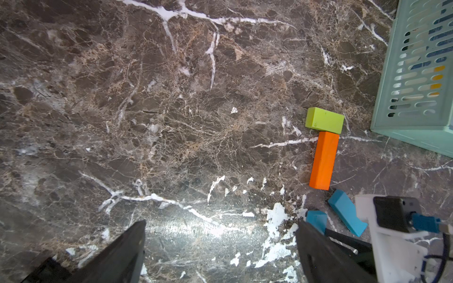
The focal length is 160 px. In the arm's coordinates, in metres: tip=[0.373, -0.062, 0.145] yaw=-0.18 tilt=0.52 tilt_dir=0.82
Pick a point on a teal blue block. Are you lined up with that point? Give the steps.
Teal blue block: at (316, 217)
Spot straight below the gripper: (193, 176)
Error right in the picture ≈ 0.199 m
Error up in the picture ≈ -0.075 m
Picture right, in the arm's axes = (cos(yaw), sin(yaw)) = (cos(-0.18), sin(-0.18)) = (0.984, -0.179)
Picture up, in the arm's axes = (-sin(yaw), cos(yaw)) = (0.179, 0.984)
Move = error right · picture right + error up · picture up = 0.199 · (0.984, -0.179) + (-0.075) · (0.179, 0.984) = (0.182, -0.109) m
New position = tip + move = (0.373, -0.062) + (0.182, -0.109) = (0.555, -0.171) m
Length of the move = √(0.182² + (-0.109)²) = 0.212 m
Lined up (within 0.02 m)? 0.212 ≥ 0.02, so no
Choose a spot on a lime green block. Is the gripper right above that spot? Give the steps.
Lime green block: at (323, 120)
Spot straight below the gripper: (193, 176)
Error right in the picture ≈ 0.203 m
Error up in the picture ≈ 0.075 m
Picture right, in the arm's axes = (cos(yaw), sin(yaw)) = (cos(-0.18), sin(-0.18)) = (0.984, -0.179)
Picture up, in the arm's axes = (-sin(yaw), cos(yaw)) = (0.179, 0.984)
Move = error right · picture right + error up · picture up = 0.203 · (0.984, -0.179) + 0.075 · (0.179, 0.984) = (0.213, 0.037) m
New position = tip + move = (0.373, -0.062) + (0.213, 0.037) = (0.586, -0.025) m
Length of the move = √(0.213² + 0.037²) = 0.216 m
Lined up (within 0.02 m)? 0.216 ≥ 0.02, so no
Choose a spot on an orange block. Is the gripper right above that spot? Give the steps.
Orange block: at (328, 139)
Spot straight below the gripper: (193, 176)
Error right in the picture ≈ 0.214 m
Error up in the picture ≈ 0.045 m
Picture right, in the arm's axes = (cos(yaw), sin(yaw)) = (cos(-0.18), sin(-0.18)) = (0.984, -0.179)
Picture up, in the arm's axes = (-sin(yaw), cos(yaw)) = (0.179, 0.984)
Move = error right · picture right + error up · picture up = 0.214 · (0.984, -0.179) + 0.045 · (0.179, 0.984) = (0.219, 0.006) m
New position = tip + move = (0.373, -0.062) + (0.219, 0.006) = (0.592, -0.056) m
Length of the move = √(0.219² + 0.006²) = 0.219 m
Lined up (within 0.02 m)? 0.219 ≥ 0.02, so no
